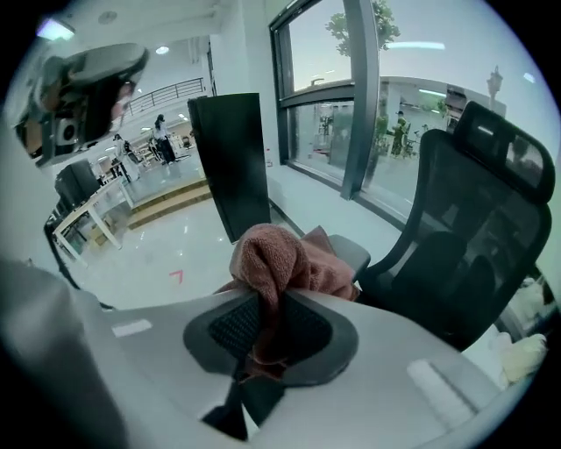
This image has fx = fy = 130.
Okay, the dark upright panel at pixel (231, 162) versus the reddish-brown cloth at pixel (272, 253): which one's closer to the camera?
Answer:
reddish-brown cloth
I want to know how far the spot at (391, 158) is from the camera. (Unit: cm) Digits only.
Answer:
54.3
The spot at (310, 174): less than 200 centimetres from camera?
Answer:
Yes.
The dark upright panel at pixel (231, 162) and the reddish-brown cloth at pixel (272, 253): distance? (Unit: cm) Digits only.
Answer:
81.5
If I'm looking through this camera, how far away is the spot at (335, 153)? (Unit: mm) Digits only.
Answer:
929
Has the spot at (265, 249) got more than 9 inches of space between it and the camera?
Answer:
No.
